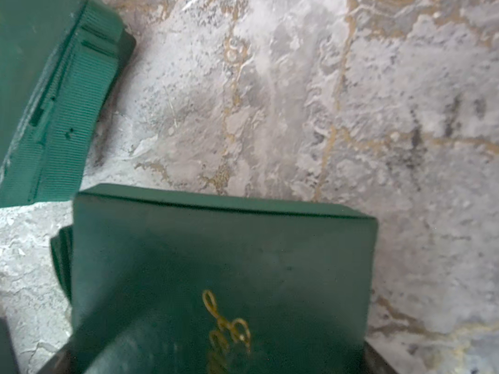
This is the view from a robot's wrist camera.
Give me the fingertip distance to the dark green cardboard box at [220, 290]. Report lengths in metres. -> 0.026m
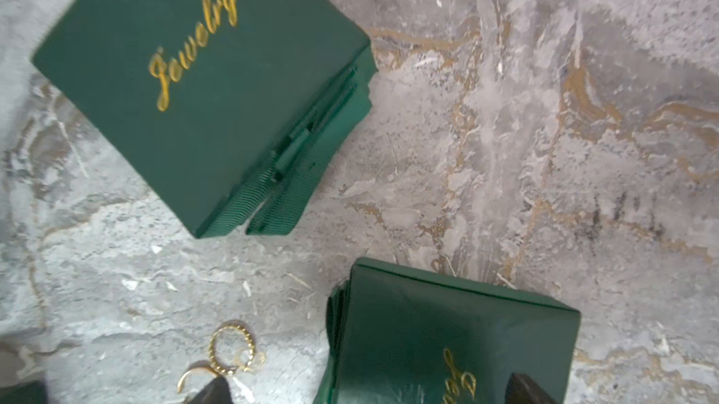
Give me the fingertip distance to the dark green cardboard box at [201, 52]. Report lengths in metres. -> 0.120m
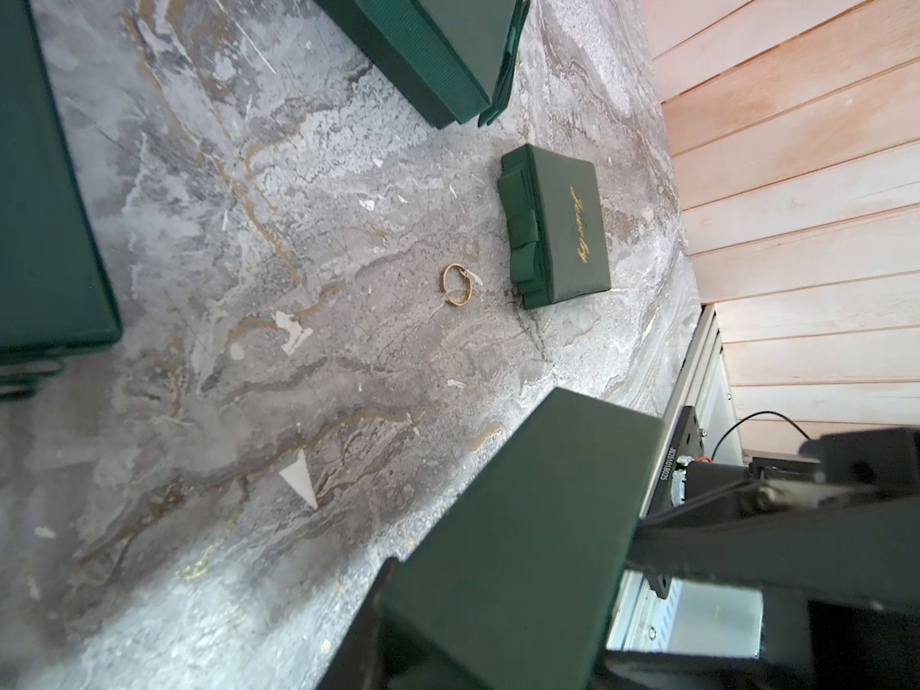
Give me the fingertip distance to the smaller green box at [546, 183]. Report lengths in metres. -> 0.195m
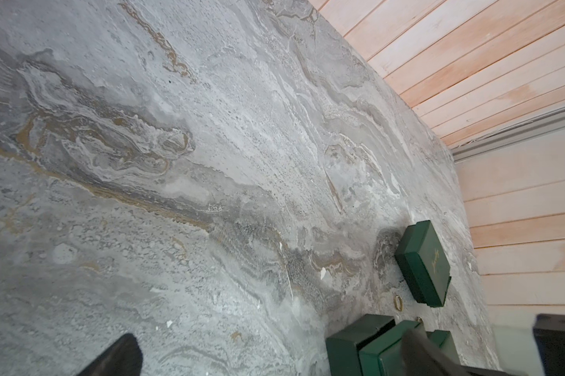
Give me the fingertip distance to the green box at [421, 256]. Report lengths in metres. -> 0.326m
